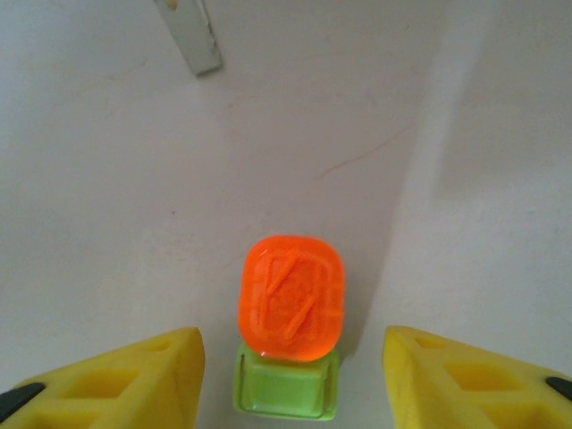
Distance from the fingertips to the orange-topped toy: 2.0 centimetres.
